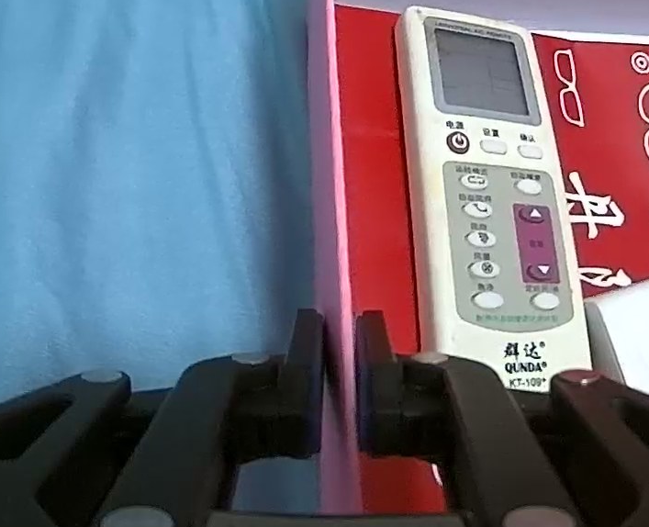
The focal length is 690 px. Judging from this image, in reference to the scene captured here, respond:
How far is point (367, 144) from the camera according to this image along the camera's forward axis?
23.6cm

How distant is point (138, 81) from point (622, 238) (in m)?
0.203

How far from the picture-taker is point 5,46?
0.898 feet

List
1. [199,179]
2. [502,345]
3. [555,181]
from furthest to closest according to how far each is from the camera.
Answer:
[199,179] > [555,181] > [502,345]

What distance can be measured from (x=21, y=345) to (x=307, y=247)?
0.112 meters

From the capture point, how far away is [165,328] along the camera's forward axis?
0.237 metres

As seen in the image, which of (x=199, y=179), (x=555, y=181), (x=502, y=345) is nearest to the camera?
(x=502, y=345)

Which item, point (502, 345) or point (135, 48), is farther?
point (135, 48)

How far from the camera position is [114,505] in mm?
66

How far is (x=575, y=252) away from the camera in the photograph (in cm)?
21.7

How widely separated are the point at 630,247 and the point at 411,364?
163 mm

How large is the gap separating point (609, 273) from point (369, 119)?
0.336 feet

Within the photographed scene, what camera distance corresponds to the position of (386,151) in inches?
9.27

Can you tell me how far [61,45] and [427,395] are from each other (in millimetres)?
246

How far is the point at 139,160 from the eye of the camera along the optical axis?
25.8cm

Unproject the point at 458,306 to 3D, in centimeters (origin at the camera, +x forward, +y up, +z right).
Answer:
(20.0, -1.3, 3.9)

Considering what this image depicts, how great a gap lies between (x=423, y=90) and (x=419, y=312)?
0.246ft

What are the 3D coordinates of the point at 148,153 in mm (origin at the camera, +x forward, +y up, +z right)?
(260, 42, -69)

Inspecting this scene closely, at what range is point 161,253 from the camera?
0.247m

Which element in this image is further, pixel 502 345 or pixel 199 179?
pixel 199 179

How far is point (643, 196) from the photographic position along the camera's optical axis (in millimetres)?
245

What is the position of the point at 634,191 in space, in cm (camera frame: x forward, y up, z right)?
(24.5, 2.5, 12.0)
